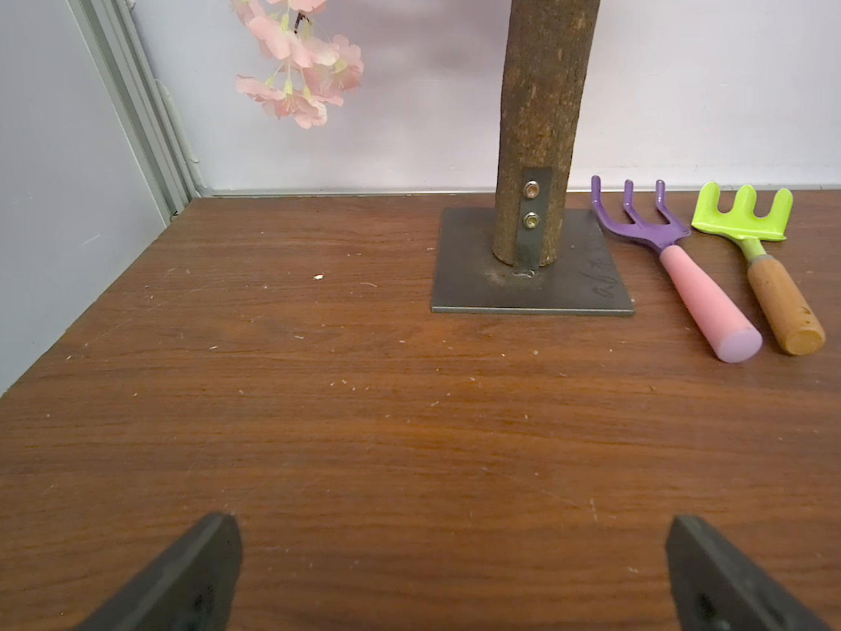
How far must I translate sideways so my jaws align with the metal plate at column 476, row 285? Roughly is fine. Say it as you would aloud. eighteen millimetres to the right
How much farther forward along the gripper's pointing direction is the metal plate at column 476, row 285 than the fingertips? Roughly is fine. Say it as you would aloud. two hundred twenty-three millimetres
